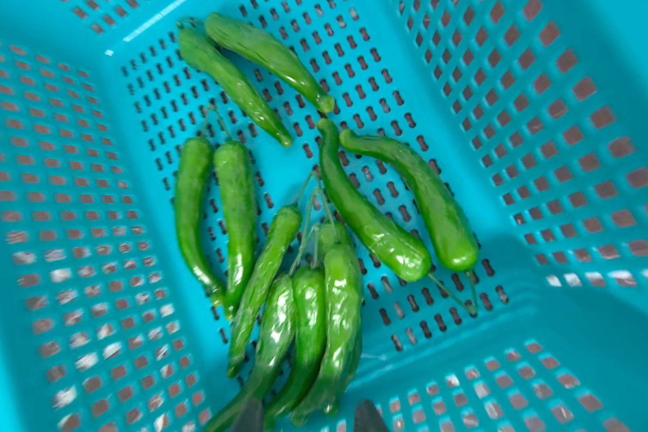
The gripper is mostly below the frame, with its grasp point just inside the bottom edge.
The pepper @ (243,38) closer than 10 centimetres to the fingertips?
no

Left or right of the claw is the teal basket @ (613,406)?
right

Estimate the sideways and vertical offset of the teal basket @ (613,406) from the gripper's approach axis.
10.9 centimetres right, 2.4 centimetres down

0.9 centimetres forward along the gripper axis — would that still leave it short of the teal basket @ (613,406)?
yes

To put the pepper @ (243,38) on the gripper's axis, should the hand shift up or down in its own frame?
up

